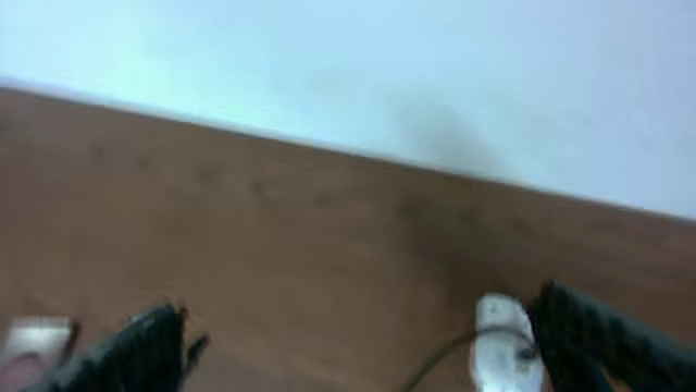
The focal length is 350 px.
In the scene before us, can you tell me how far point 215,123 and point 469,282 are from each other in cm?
49.3

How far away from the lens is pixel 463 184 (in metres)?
0.576

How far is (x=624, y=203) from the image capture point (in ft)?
1.800

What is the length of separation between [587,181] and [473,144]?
7.27 inches

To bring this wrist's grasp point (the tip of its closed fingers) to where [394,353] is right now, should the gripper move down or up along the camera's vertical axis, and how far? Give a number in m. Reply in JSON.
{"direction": "down", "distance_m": 0.158}

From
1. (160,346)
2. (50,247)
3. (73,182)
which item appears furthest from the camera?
(73,182)

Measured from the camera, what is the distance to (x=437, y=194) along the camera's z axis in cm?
56.5

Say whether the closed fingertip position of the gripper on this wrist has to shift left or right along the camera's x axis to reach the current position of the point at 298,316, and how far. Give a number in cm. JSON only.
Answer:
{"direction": "left", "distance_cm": 5.9}

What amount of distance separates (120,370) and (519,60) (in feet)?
1.515

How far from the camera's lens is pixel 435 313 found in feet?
1.496

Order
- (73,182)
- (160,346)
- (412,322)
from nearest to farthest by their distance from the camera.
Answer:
(160,346)
(412,322)
(73,182)

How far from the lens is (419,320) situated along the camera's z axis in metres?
0.450

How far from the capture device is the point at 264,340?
43.2 centimetres

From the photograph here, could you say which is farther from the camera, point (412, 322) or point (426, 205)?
point (426, 205)

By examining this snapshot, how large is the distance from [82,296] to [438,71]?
0.545m

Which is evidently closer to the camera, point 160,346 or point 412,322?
point 160,346

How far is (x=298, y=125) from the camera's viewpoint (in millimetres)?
585

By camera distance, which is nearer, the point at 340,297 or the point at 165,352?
the point at 165,352

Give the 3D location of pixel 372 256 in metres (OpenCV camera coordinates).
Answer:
(0.039, 0.088, 0.500)

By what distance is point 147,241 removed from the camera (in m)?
0.504

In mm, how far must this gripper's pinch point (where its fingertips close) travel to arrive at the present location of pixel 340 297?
384

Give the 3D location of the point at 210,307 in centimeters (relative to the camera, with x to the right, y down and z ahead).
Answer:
(-17.3, 14.6, 45.3)

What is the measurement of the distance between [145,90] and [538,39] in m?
0.600

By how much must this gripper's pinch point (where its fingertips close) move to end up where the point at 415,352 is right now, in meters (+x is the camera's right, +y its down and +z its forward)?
(0.087, 0.157, 0.334)

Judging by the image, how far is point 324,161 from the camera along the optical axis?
596 mm

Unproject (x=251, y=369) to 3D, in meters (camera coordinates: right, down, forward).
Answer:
(-0.109, 0.206, 0.412)

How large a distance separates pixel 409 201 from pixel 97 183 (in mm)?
498
